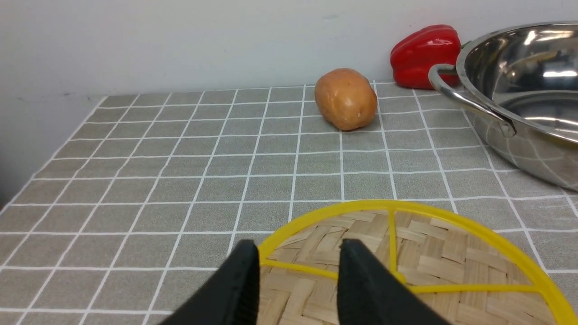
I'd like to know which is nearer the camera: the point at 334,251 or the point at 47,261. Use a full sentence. Between the point at 334,251 and the point at 47,261, the one more in the foreground is the point at 334,251.
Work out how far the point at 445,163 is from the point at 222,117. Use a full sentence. As the crow flies, the point at 445,163 to the point at 222,117 is 27.6 cm.
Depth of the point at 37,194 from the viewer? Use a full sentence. Looking through the camera, the point at 37,194 is about 42.3 cm away.
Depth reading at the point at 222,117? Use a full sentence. The camera sees the point at 222,117 at a depth of 52.5 cm.
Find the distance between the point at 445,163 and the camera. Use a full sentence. The distance from the camera to the point at 445,163 is 40.5 cm.
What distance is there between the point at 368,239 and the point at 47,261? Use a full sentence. The distance from the point at 368,239 to the point at 47,261 is 26.6 cm.
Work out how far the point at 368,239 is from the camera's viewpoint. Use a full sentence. Relative to the camera, the point at 368,239 sits at a depth of 30.5 cm.
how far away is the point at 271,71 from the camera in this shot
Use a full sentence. The depth of the point at 271,71 is 57.6 cm.
